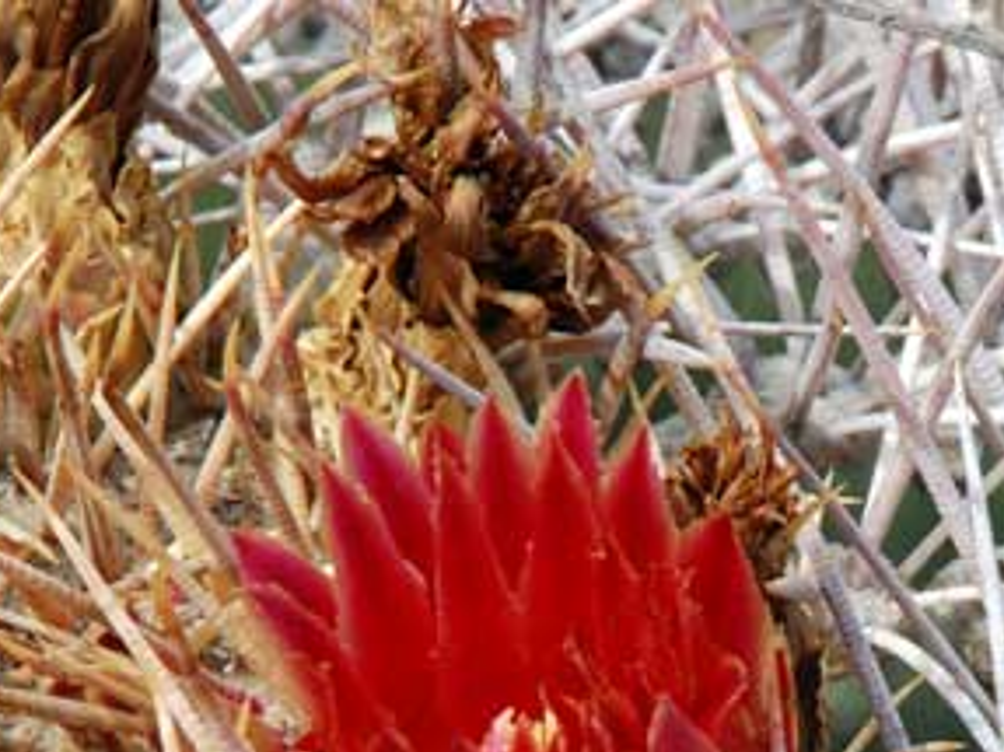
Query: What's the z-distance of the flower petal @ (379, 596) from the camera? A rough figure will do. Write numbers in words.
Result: thirty centimetres
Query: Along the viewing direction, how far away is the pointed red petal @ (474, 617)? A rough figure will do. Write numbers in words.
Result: thirty centimetres
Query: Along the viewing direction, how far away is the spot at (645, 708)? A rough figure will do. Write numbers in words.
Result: thirty centimetres
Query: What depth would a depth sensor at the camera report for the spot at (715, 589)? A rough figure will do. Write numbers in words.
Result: thirty centimetres
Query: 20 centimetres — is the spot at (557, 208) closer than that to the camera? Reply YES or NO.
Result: NO
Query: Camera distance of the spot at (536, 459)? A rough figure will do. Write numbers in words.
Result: thirty-one centimetres
